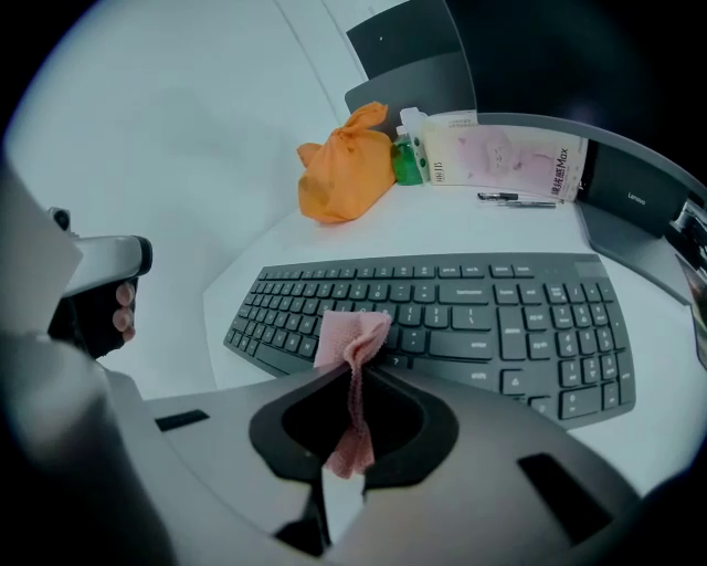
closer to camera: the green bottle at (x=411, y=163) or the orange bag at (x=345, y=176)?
orange bag
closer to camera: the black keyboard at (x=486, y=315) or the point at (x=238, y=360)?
black keyboard at (x=486, y=315)
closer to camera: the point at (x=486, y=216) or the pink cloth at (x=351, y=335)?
pink cloth at (x=351, y=335)
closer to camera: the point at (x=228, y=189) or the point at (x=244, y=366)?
point at (x=244, y=366)
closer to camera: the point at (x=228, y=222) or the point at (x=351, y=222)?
point at (x=351, y=222)
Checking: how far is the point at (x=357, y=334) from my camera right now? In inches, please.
4.1
